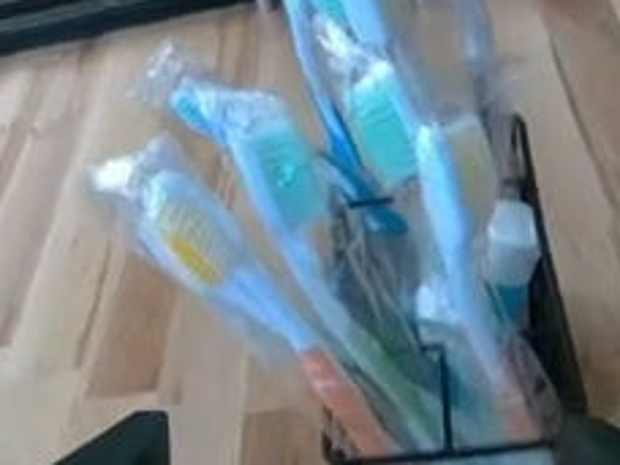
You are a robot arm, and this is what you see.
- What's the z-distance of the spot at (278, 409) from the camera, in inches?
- It's about 15.6 inches away.
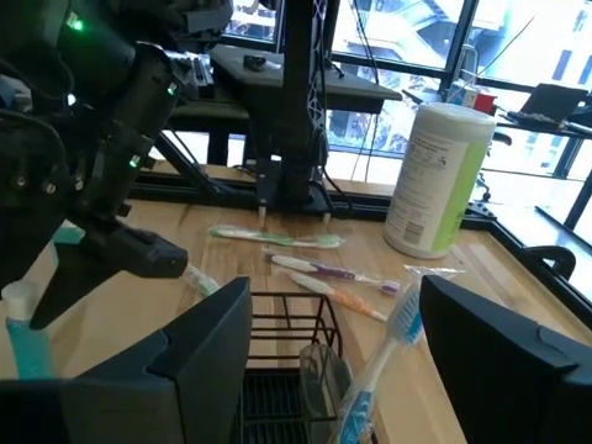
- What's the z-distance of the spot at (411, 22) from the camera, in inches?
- It's about 135.4 inches away.
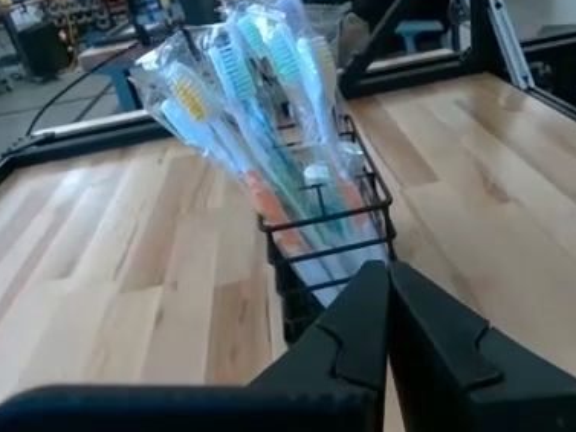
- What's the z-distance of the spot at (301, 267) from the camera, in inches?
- It's about 11.4 inches away.
